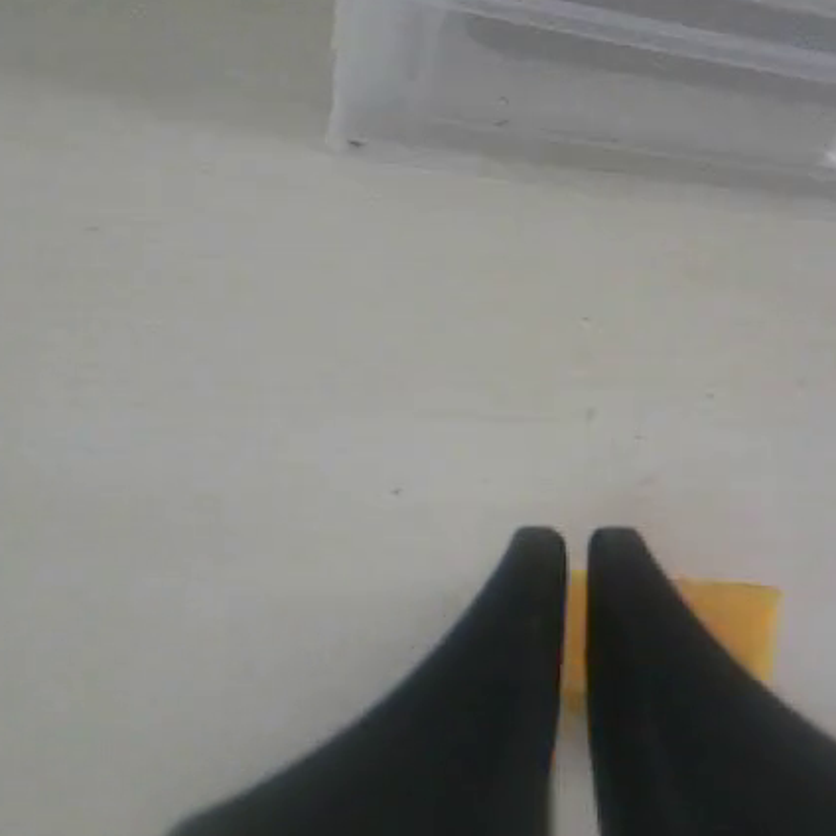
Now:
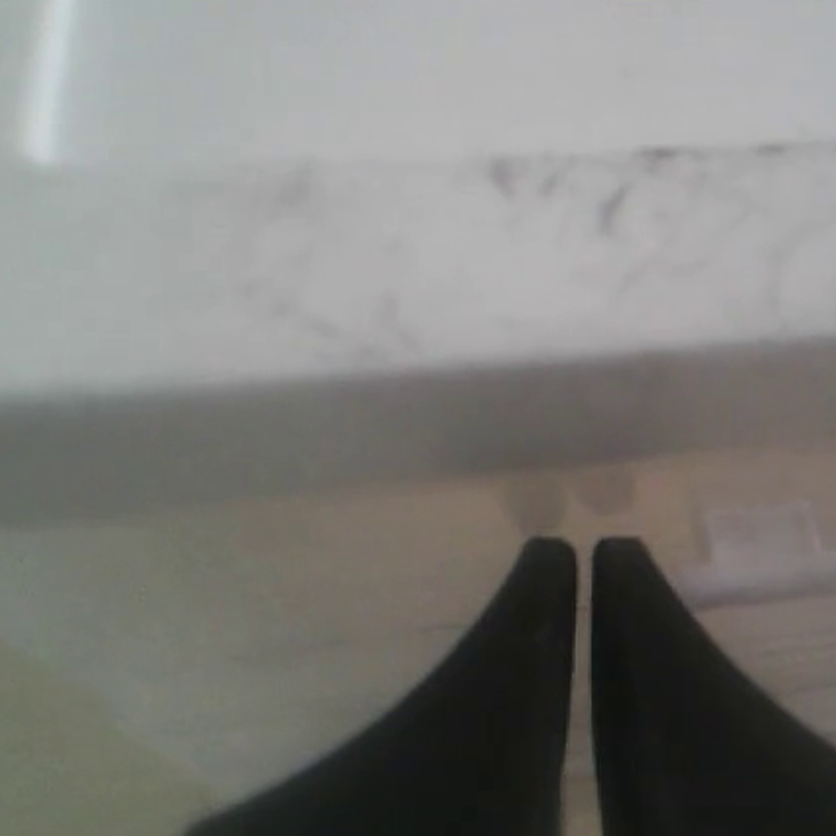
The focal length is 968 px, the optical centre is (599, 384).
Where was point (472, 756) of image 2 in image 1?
on the gripper
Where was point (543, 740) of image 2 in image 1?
on the gripper
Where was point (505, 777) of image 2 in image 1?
on the gripper
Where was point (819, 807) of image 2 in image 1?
on the gripper
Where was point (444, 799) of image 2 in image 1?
on the gripper
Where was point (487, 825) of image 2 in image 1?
on the gripper
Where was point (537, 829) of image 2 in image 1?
on the gripper
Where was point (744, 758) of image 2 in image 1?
on the gripper
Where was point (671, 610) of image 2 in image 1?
on the gripper
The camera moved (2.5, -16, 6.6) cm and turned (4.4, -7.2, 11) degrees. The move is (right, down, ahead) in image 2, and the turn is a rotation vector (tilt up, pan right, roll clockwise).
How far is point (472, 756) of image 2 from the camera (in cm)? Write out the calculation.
Match in image 1: it moves with the camera, so can't triangulate
Estimated depth ~ 6.8 cm
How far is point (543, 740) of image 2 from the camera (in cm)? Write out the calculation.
Match in image 1: it moves with the camera, so can't triangulate
Estimated depth ~ 7.3 cm
